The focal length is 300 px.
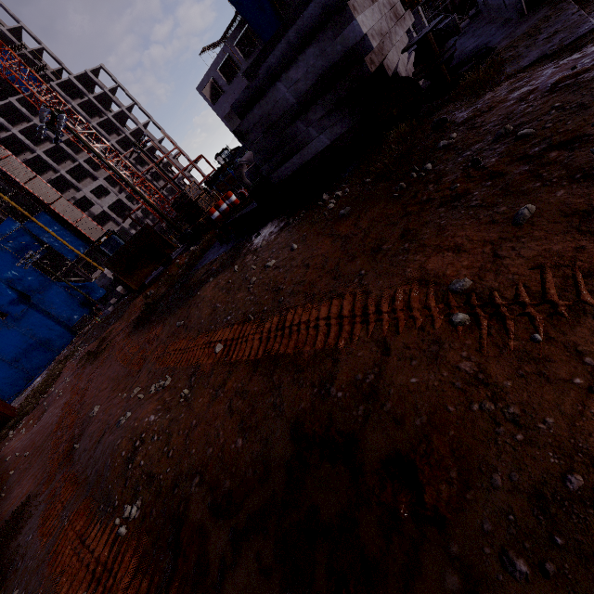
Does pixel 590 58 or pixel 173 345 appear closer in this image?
pixel 590 58

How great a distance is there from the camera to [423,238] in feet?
10.3

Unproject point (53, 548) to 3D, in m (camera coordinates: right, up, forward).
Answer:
(-3.01, -3.10, 3.67)

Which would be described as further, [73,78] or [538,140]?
[73,78]

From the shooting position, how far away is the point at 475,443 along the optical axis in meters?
1.53

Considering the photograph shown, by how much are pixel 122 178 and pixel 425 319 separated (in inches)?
971

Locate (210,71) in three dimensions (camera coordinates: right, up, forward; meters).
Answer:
(-11.24, 29.27, 38.47)

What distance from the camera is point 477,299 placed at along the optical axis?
6.99 feet

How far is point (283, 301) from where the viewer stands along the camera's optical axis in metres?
4.49

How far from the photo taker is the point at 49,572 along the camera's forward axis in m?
3.40

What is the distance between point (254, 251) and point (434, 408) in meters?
6.13

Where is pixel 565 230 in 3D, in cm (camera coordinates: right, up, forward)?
(191, 47, 211)

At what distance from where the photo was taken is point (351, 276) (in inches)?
140

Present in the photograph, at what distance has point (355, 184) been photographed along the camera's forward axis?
564 cm

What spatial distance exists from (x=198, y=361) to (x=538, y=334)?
4.42 m

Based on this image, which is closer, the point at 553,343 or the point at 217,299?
the point at 553,343

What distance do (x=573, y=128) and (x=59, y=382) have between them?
2216 centimetres

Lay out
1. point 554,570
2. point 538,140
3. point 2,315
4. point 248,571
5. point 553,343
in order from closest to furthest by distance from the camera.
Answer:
point 554,570 → point 553,343 → point 248,571 → point 538,140 → point 2,315

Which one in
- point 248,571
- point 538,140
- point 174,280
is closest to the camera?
point 248,571

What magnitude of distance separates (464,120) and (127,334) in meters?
12.8

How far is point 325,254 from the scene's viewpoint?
4.64 meters

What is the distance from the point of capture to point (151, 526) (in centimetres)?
294

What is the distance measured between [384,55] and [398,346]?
7.14 meters
